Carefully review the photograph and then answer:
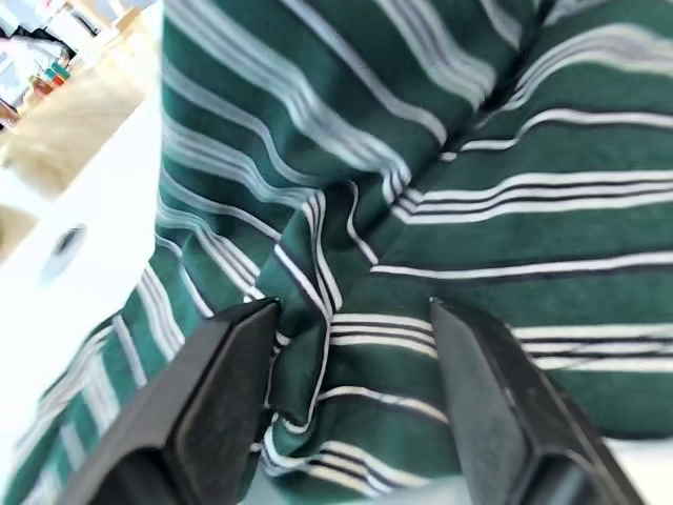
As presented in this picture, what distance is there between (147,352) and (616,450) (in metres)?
0.142

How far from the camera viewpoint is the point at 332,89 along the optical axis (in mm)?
95

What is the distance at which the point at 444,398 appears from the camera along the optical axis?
0.084 meters

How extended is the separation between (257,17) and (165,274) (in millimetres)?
104

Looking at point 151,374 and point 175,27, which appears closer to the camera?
point 175,27

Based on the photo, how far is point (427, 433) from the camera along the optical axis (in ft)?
0.263

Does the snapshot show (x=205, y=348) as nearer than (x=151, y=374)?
Yes

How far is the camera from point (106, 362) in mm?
134

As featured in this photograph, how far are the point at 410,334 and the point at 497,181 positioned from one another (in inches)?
2.25

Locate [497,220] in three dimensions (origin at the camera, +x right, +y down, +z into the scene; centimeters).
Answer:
(4.8, -1.7, 9.9)

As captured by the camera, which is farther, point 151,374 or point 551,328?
point 151,374

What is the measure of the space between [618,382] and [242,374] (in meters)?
0.084

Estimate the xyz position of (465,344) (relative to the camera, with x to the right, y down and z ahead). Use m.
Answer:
(0.027, 0.016, 0.071)

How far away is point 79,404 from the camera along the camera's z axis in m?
0.130

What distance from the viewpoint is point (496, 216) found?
0.100 meters

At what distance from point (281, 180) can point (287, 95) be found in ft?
0.099

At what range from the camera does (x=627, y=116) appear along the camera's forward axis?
0.281 feet

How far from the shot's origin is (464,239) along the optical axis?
0.100 metres

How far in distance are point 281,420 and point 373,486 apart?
2.9 centimetres

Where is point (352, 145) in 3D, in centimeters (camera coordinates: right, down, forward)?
(0.3, -4.4, 10.8)

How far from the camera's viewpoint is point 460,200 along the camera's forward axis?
10.5 centimetres
